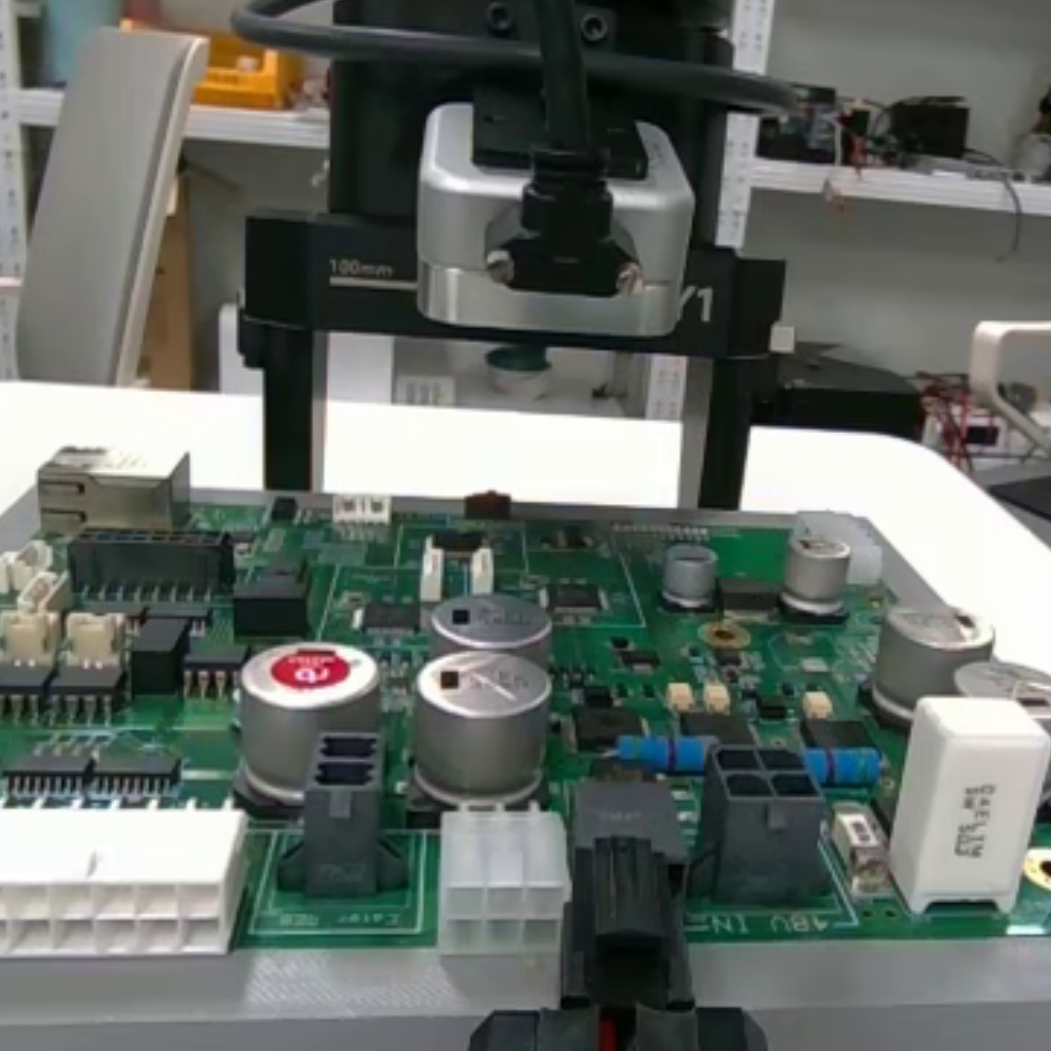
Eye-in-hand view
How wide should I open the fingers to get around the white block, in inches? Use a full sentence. The width across the white block works out to 0.7 in.
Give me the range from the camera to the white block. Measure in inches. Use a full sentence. The white block lies at roughly 5.4 in from the camera.
